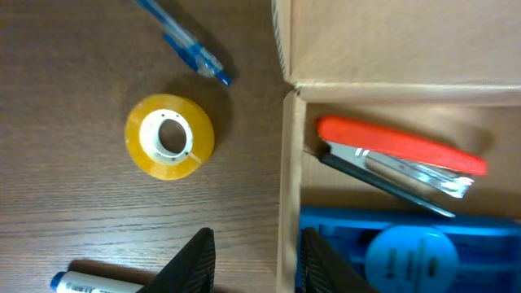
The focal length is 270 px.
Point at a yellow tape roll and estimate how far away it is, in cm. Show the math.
Location: (167, 165)
Opposite edges: (125, 137), (213, 137)
Size in the image = 213 - 125 = 88 px
Real size ~ 5.7 cm
Distance from the camera = focal length * real size / size in the image = 270 * 5.7 / 88 = 17.5 cm
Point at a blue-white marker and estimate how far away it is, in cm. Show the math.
Location: (71, 282)
Opposite edges: (51, 282), (124, 282)
Size in the image = 124 - 51 = 73 px
Real size ~ 5.3 cm
Distance from the camera = focal length * real size / size in the image = 270 * 5.3 / 73 = 19.6 cm
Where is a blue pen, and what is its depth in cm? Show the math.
Location: (201, 61)
Opposite edges: (175, 51), (190, 34)
Size in the image = sqrt((190 - 175)**2 + (51 - 34)**2) = 23 px
Real size ~ 1.5 cm
Distance from the camera = focal length * real size / size in the image = 270 * 1.5 / 23 = 17.6 cm
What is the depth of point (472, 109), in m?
0.17
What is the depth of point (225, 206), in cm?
19.3
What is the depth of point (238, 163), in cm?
18.8
